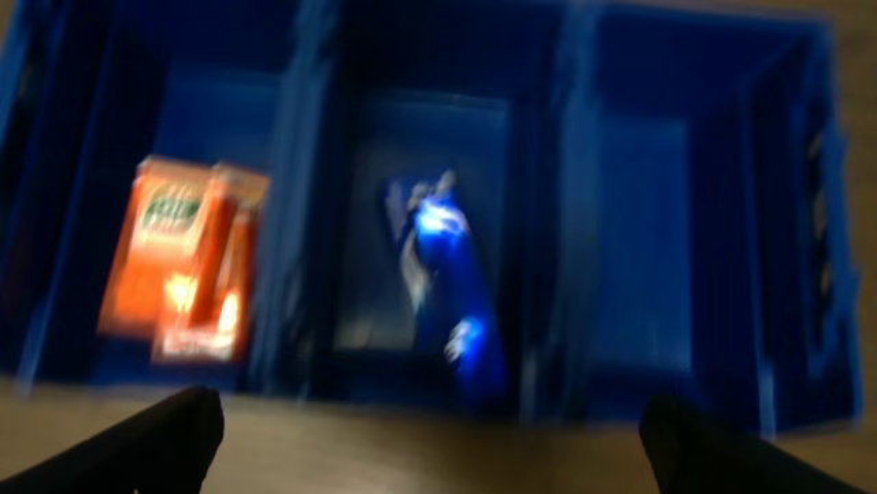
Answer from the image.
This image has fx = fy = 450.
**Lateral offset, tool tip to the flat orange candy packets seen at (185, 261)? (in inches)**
left: 4.0 in

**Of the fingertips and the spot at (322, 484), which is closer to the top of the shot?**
the fingertips

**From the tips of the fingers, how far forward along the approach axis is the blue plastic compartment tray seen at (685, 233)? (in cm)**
14.5 cm

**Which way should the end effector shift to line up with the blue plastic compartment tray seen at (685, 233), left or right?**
right

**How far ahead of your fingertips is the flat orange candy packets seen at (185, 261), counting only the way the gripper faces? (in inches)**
3.1 in

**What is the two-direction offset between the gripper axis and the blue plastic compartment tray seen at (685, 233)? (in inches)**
right: 5.2 in, down: 1.2 in

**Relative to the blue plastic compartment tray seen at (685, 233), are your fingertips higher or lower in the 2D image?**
lower

